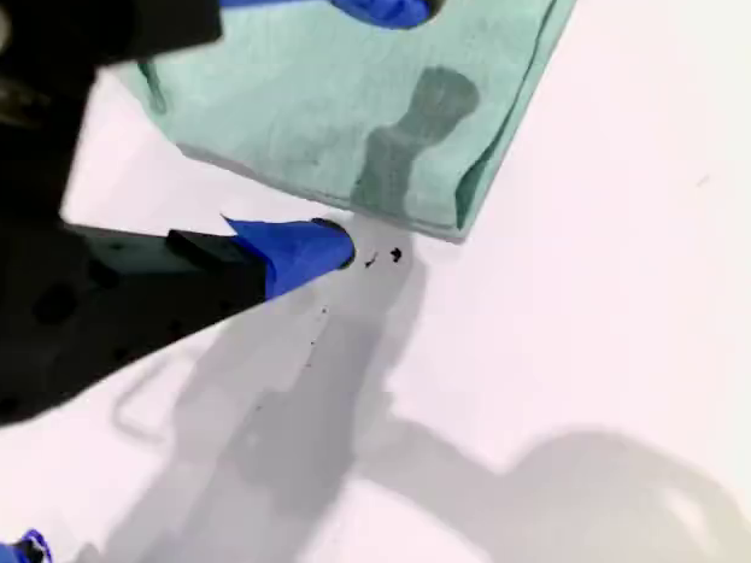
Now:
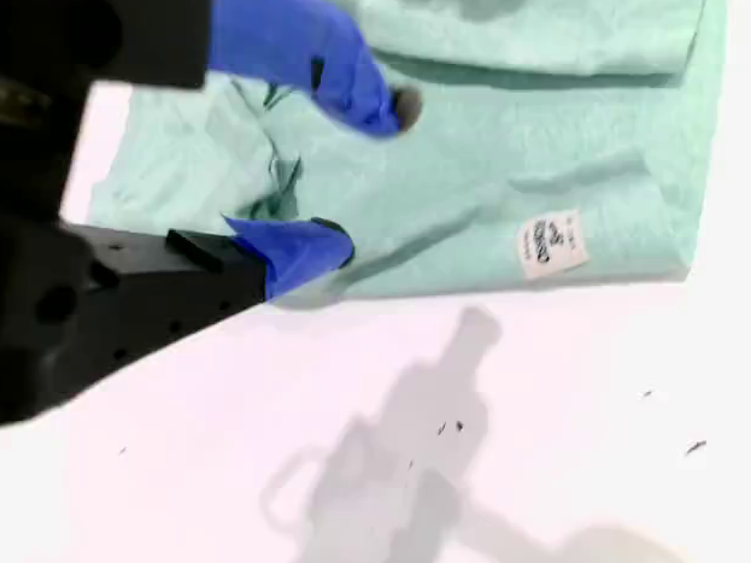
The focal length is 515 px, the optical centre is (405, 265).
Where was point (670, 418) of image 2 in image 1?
[625, 333]
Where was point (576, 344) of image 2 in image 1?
[518, 235]
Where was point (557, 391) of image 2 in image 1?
[482, 296]
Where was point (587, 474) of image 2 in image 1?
[501, 405]
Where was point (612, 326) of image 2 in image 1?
[569, 212]
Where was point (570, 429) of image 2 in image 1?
[490, 345]
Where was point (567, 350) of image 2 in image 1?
[504, 243]
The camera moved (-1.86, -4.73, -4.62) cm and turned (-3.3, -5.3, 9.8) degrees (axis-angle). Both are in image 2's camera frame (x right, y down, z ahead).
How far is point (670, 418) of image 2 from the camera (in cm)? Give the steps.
In image 1: (625, 333)
Lens distortion: too large to triangulate
Estimated depth ≈ 14.9 cm
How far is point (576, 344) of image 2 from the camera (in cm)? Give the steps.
In image 1: (518, 235)
Lens distortion: small
Without the rotation = (518, 235) rotated by (3.3, 5.3, -9.8) degrees = (560, 181)
Disparity in y = 181 − 344 = -163 px
Pixels from centre = 181 − 265 = -84 px
Depth = (focal length × move down − pixels from centre × move ahead) / disparity = (515 × (-4.73) − (-84) × (-4.62)) / (-163) = (-2435.95 − 388.08) / (-163) = -2824.03 / (-163) = 17.3 cm
